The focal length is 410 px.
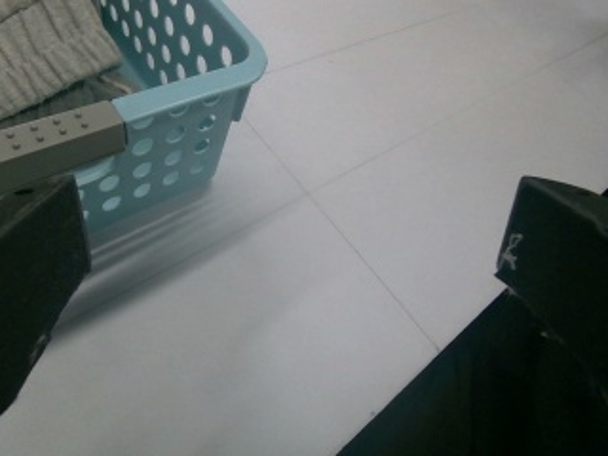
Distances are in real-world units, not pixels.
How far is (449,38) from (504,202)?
175 millimetres

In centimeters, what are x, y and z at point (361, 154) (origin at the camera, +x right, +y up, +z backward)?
(3.6, 4.6, -26.5)

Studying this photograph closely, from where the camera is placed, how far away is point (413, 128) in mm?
294

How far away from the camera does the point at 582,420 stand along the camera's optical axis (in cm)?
23.1

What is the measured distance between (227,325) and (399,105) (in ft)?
0.680

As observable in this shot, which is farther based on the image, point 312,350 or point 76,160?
point 312,350

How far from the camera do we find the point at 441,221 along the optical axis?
0.257m

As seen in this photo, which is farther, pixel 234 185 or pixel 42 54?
pixel 234 185

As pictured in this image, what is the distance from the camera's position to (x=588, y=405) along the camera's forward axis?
23.4cm

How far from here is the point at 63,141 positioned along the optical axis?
0.110m

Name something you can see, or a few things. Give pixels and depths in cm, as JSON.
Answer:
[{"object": "basket", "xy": [179, 105], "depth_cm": 13.1}]

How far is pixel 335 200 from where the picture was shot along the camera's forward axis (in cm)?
23.9

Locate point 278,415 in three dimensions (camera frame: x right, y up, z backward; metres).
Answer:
(-0.011, -0.077, -0.169)

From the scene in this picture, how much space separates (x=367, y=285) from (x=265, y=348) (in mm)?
65

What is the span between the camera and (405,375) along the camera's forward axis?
19.7 centimetres

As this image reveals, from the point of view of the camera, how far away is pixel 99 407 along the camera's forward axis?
0.148m

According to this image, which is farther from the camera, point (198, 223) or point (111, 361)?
point (198, 223)

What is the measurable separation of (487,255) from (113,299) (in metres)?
0.208
